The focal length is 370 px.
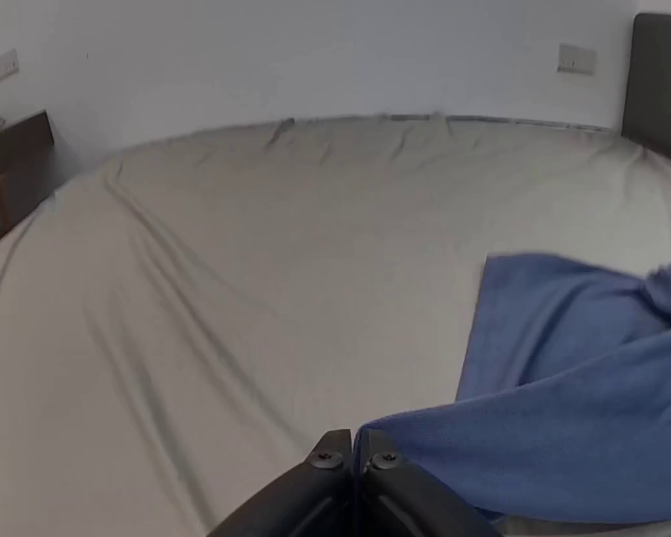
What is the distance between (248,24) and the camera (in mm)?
1005

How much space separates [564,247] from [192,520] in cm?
56.5

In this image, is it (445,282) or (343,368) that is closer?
(343,368)

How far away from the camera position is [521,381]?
12.12 inches

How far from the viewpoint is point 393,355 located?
0.354 metres

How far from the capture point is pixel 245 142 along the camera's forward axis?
1.023m

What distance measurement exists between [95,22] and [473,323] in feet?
4.771

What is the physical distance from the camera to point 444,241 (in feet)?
1.698

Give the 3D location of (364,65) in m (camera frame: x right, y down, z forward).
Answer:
(0.087, -0.657, 1.092)

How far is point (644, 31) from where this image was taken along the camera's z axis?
85.0 cm

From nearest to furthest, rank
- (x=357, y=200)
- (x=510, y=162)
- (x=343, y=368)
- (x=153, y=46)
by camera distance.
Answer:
(x=343, y=368)
(x=357, y=200)
(x=510, y=162)
(x=153, y=46)

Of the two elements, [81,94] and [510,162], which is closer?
[510,162]

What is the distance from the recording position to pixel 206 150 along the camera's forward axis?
3.276ft

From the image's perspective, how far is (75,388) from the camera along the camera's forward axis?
328 millimetres

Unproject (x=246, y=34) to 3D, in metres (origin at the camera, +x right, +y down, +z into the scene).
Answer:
(-0.289, -0.745, 1.024)

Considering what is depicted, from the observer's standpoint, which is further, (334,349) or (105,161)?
(105,161)

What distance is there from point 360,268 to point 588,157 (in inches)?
31.37

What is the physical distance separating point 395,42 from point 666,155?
3.311ft

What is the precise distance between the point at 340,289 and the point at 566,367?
26.7 cm

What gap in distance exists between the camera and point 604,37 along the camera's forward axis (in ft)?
3.174

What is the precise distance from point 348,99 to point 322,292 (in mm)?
927

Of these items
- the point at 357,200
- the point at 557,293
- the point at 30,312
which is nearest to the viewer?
the point at 557,293

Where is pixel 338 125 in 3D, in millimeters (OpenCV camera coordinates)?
(7, -446, 1106)
